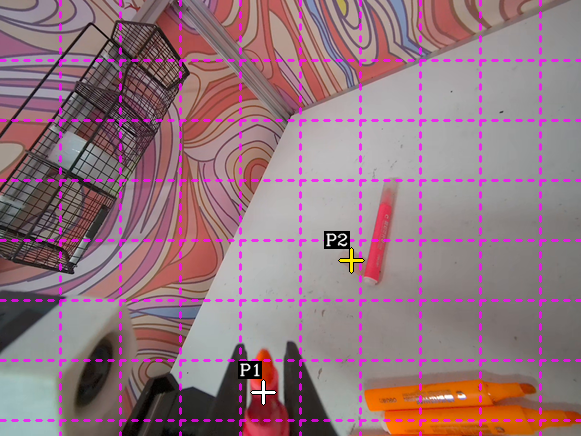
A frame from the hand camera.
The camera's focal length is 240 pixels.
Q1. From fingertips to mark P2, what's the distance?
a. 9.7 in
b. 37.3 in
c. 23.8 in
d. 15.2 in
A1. a.

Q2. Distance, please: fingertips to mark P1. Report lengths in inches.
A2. 0.8 in.

